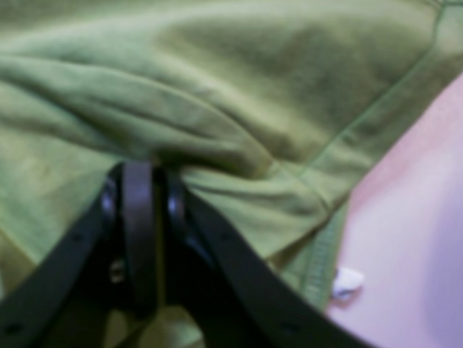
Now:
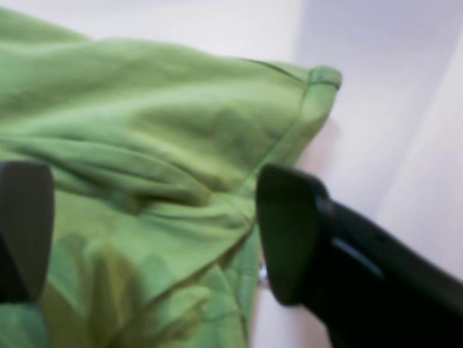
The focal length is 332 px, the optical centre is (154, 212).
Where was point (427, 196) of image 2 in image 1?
out of view
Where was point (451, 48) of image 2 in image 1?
out of view
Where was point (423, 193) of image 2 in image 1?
out of view
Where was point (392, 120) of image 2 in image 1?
out of view
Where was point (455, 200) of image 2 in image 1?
out of view
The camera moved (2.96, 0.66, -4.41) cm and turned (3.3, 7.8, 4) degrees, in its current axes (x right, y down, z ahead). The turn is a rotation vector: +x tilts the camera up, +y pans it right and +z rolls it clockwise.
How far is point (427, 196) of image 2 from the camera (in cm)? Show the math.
Match in image 1: out of view, so can't triangulate
Estimated depth ≈ 22.0 cm
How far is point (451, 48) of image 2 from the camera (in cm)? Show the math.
Match in image 1: out of view, so can't triangulate
Estimated depth ≈ 23.2 cm
